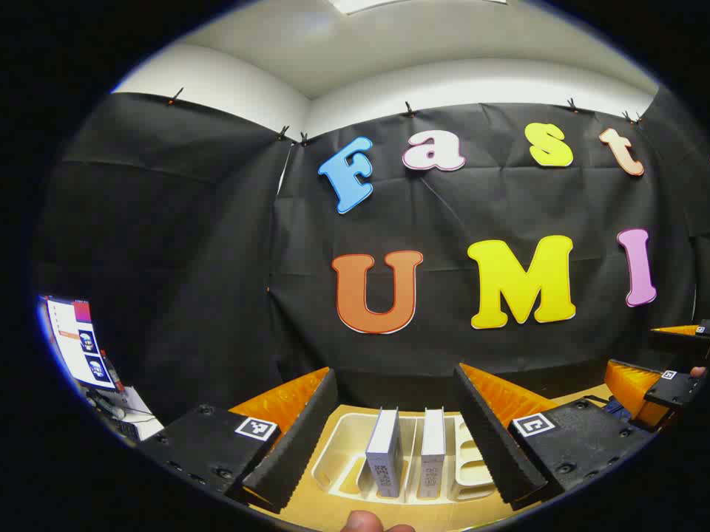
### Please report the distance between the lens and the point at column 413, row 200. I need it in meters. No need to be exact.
Maybe 0.69 meters.

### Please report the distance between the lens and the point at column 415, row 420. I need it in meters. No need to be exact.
Maybe 0.35 meters.

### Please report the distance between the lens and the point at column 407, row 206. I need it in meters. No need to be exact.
Maybe 0.70 meters.

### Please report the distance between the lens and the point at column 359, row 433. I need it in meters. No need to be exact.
Maybe 0.38 meters.

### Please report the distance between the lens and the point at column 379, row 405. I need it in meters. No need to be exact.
Maybe 0.66 meters.

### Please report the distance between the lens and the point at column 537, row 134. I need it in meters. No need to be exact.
Maybe 0.55 meters.

